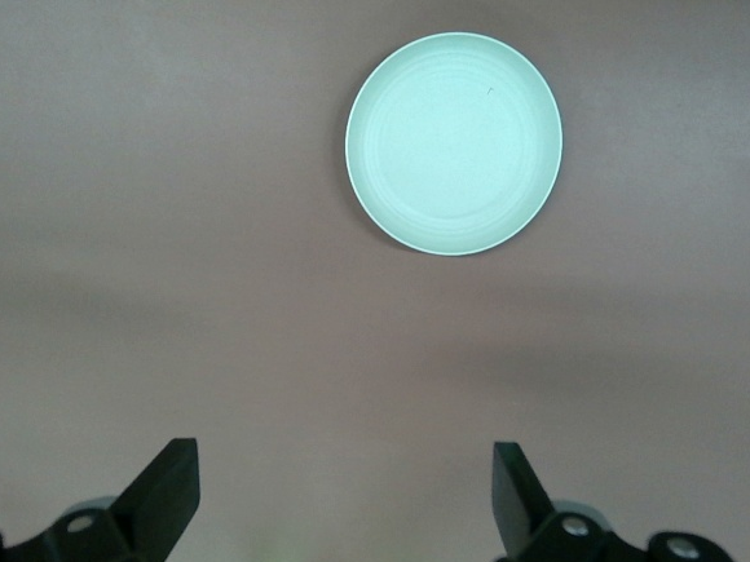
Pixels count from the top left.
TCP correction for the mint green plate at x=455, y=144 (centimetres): 9.2 to the right, 15.1 up
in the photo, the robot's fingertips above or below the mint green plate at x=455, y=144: below
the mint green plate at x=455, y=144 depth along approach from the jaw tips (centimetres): 39.0
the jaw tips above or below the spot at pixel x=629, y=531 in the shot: above
